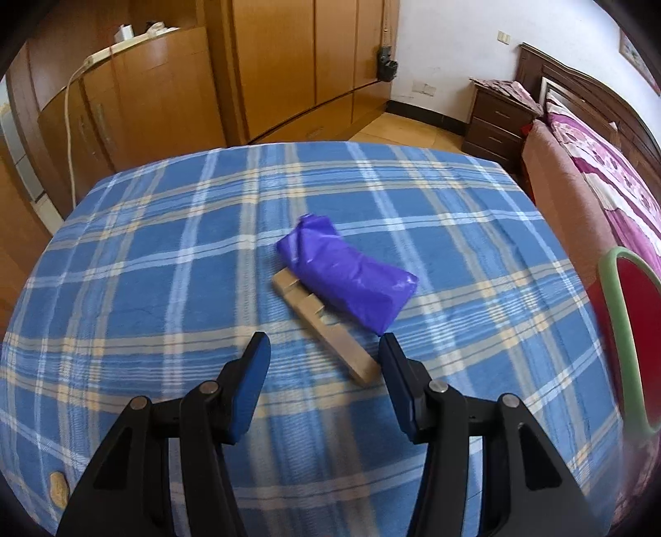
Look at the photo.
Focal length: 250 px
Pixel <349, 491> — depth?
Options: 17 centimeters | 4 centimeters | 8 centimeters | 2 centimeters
8 centimeters
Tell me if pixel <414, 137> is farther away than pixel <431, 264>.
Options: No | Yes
Yes
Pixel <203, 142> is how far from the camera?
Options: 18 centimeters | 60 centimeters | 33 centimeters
60 centimeters
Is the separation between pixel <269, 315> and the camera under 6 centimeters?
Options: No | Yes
No
